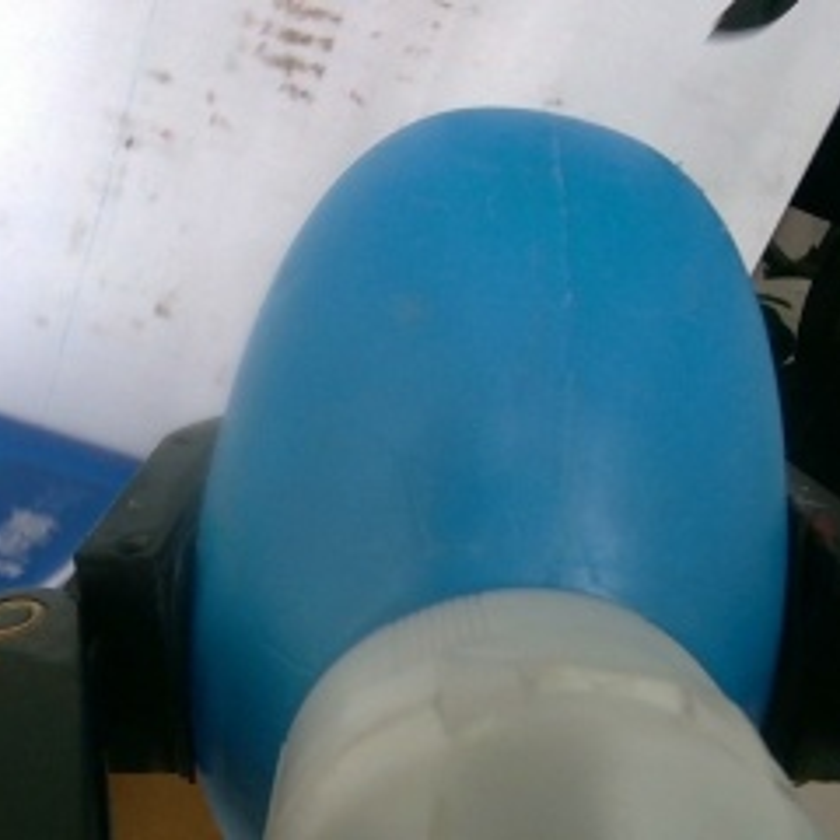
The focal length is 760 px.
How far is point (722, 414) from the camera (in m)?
0.077
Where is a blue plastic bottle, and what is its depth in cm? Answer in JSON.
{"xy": [505, 428], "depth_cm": 7.0}
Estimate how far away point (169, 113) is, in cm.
33.8
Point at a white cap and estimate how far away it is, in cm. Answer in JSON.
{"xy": [516, 719], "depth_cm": 5.0}
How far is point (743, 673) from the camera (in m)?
0.074
